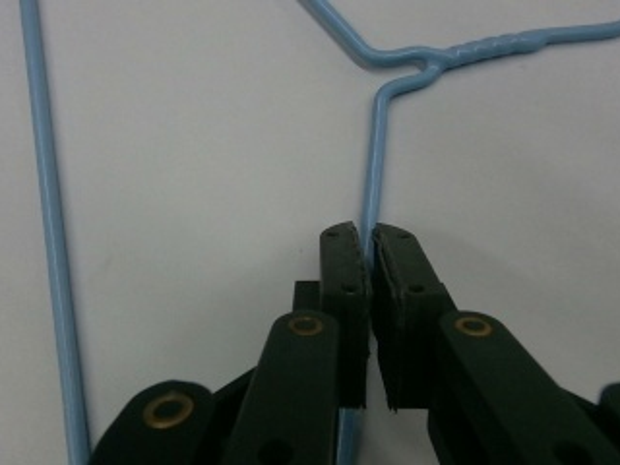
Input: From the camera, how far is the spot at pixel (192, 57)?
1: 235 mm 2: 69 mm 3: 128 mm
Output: 3: 128 mm
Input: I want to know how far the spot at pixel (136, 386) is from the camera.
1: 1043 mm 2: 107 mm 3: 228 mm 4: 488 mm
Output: 2: 107 mm
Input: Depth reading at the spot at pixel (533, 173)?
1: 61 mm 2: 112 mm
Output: 2: 112 mm
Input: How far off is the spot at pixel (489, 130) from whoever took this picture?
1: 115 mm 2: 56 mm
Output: 1: 115 mm
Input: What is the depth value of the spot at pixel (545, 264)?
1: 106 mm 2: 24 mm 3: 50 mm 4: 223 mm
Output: 1: 106 mm
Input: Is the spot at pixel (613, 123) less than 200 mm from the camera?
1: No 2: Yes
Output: 2: Yes
